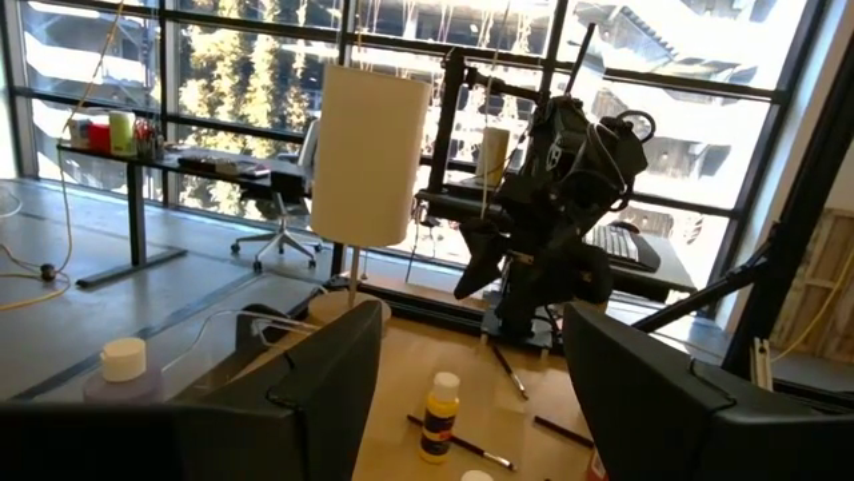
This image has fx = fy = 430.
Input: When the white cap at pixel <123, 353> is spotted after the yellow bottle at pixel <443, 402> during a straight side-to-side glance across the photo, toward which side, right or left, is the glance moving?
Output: left
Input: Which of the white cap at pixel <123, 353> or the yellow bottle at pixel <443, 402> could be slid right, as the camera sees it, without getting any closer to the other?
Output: the yellow bottle
